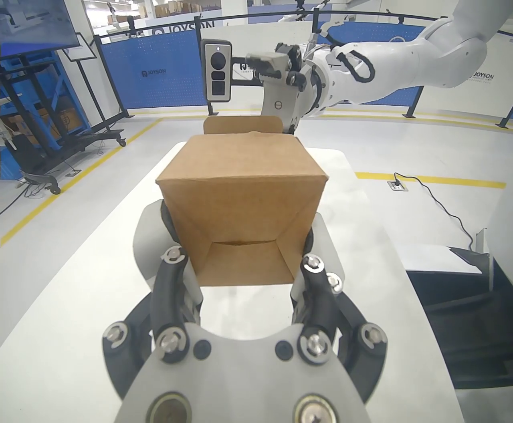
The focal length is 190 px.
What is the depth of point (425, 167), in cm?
164.2
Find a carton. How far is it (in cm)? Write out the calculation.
Location: (240, 200)
Endpoints: (169, 211), (317, 206)
Size in pixels = √((317 - 169)² + (211 - 206)²) = 148 px
Actual size ≈ 7.4 cm
Depth = focal length · actual size / size in pixels = 190 · 7.4 / 148 = 9.5 cm
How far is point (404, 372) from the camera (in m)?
0.20
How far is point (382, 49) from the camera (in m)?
0.24
